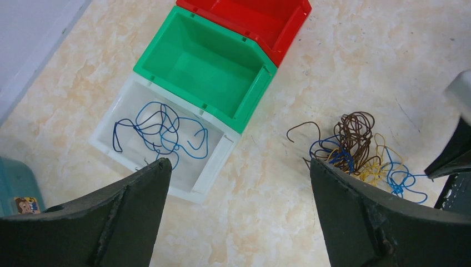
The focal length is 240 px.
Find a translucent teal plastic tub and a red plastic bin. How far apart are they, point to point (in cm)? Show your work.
Translucent teal plastic tub: at (208, 64), depth ≈ 42.4 cm
Red plastic bin: at (267, 20), depth ≈ 43.0 cm
Difference in the image plane ≈ 13.2 cm
Depth difference = 43.0 - 42.4 = 0.6 cm
Total distance = √(difference in the image plane² + depth difference²) = √(13.2² + 0.6²) = 13.2 cm
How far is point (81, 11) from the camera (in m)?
0.469
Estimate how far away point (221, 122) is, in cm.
34.0
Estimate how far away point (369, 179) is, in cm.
36.1
